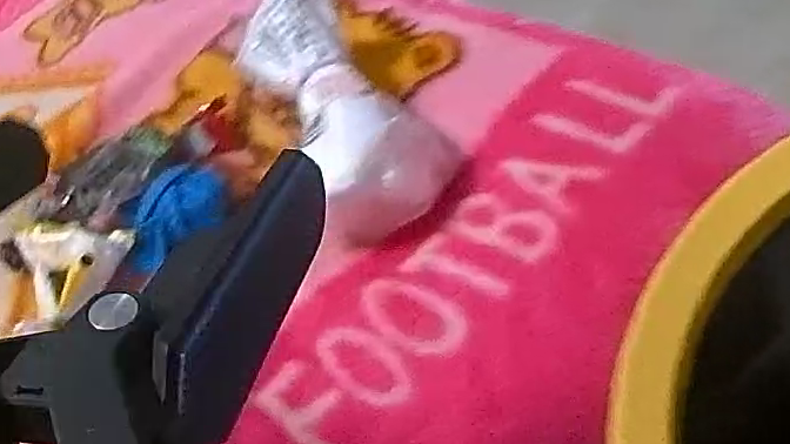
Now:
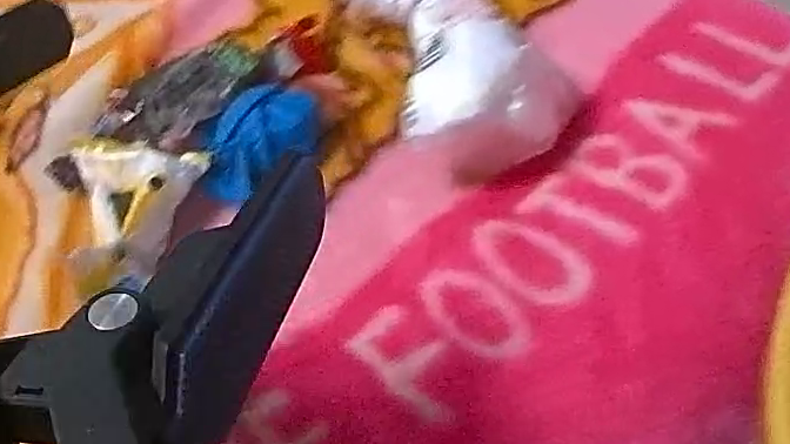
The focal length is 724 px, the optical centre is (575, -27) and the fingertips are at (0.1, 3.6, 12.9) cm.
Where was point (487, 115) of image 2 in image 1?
[361, 186]
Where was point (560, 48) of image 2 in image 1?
[442, 113]
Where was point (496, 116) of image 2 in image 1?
[371, 187]
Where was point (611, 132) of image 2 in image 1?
[488, 191]
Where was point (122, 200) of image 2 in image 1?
[59, 277]
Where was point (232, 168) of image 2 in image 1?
[152, 244]
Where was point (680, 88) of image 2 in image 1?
[552, 145]
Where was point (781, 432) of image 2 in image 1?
out of view
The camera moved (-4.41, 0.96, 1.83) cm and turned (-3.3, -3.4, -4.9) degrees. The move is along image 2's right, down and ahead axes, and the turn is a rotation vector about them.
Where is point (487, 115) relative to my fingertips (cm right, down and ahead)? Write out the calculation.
Match in image 1: (361, 186)
Lens distortion: too large to triangulate
Depth ~ 27.5 cm
Right of the camera = (x - centre x) * depth / focal length = (487 - 575) * 27.5 / 724 = -3.3 cm
Down from the camera = (y - centre y) * depth / focal length = (115 - (-27)) * 27.5 / 724 = 5.4 cm
From the fingertips = (right, down, depth) - fingertips = (-3.3, 5.4, 27.5) - (0.1, 3.6, 12.9) = (-3.4, 1.8, 14.6) cm
Between the fingers? no
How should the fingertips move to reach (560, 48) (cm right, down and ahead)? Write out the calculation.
Match in image 1: (442, 113)
Lens distortion: small
Without the rotation = (442, 113) rotated by (3.3, 3.4, 4.9) degrees = (477, 59)
Disparity in x = 477 - 560 = -83 px
Pixels from centre = 477 - 575 = -98 px
Depth = (focal length * move right - pixels from centre * move ahead) / disparity = (724 * (-4.41) - (-98) * 1.83) / (-83) = (-3192.84 - (-179.34)) / (-83) = -3013.5 / (-83) = 36.3 cm
Right of the camera = (x - centre x) * depth / focal length = (560 - 575) * 36.3 / 724 = -0.8 cm
Down from the camera = (y - centre y) * depth / focal length = (48 - (-27)) * 36.3 / 724 = 3.8 cm
From the fingertips = (right, down, depth) - fingertips = (-0.8, 3.8, 36.3) - (0.1, 3.6, 12.9) = (-0.9, 0.2, 23.4) cm
Between the fingers? no
